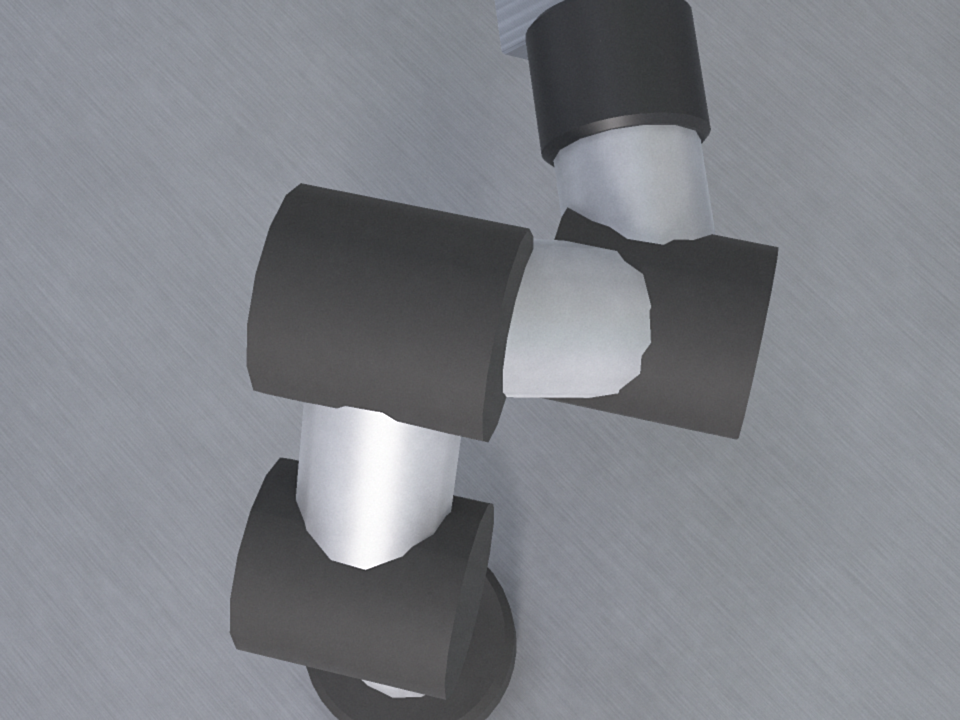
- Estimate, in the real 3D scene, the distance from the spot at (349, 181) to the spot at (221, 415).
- 14.4 cm
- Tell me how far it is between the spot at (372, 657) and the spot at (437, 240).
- 15.7 cm
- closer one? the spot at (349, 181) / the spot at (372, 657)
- the spot at (372, 657)
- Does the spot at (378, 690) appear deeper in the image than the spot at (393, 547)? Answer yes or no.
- yes
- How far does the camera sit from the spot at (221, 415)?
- 82.7 cm
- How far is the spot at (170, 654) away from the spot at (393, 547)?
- 25.9 cm
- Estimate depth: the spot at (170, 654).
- 79.0 cm
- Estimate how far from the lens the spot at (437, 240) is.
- 53.3 cm
